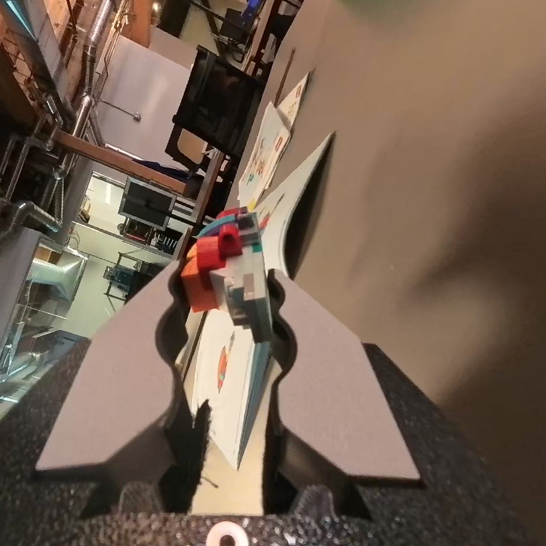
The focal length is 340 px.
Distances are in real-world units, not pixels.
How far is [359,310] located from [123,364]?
113 millimetres

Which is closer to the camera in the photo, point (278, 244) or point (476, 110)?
point (476, 110)

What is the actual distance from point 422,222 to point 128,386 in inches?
5.02

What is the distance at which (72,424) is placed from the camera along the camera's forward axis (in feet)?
0.205

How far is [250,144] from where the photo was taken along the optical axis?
2.164ft

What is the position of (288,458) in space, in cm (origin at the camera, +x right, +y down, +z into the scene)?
(0.3, 3.9, 6.9)

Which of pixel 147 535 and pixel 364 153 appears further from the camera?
pixel 364 153

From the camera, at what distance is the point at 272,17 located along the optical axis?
8.807 feet

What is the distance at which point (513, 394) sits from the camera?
0.307ft

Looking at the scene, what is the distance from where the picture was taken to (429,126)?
17.3cm

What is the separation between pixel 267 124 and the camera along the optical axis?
1.660 ft

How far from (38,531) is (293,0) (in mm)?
6477

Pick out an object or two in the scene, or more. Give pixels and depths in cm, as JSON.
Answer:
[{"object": "open instruction booklet", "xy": [231, 379], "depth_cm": 25.6}, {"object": "tabletop", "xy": [479, 161], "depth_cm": 13.7}, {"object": "half-built lego model", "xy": [228, 273], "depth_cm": 11.5}]

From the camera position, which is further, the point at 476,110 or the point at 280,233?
the point at 280,233

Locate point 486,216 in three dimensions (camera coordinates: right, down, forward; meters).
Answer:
(0.066, -0.016, 0.124)

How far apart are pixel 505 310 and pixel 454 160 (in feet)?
0.226

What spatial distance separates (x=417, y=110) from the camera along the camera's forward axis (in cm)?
18.7

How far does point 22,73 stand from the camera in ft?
13.534
